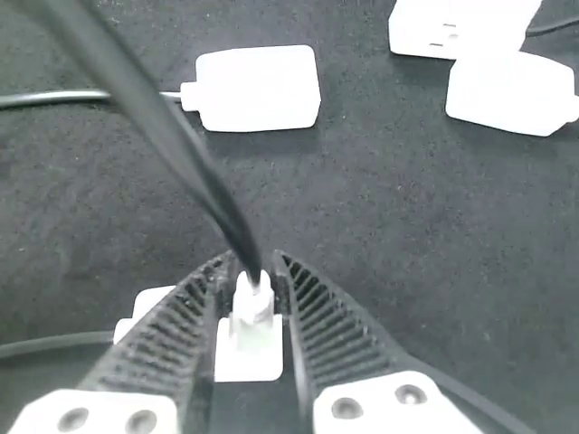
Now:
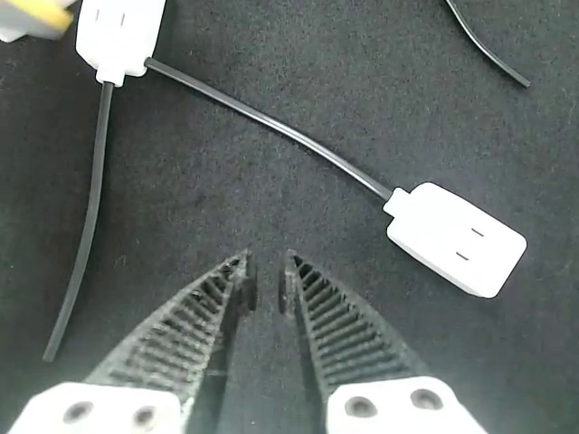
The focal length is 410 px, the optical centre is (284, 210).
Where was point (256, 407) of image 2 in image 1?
out of view
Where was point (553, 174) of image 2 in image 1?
out of view
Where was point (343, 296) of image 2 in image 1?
on the gripper
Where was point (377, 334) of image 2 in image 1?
on the gripper
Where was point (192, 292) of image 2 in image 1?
on the gripper
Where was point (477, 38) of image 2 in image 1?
out of view
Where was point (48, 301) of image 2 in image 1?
hidden
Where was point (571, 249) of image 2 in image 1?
out of view
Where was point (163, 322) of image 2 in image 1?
on the gripper
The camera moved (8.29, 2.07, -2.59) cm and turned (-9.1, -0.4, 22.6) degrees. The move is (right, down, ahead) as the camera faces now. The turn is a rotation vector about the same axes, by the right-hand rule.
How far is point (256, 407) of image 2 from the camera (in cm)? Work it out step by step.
In image 1: out of view, so can't triangulate
Depth ≈ 17.8 cm
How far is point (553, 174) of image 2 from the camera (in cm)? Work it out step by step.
In image 1: out of view, so can't triangulate
Depth ≈ 18.8 cm
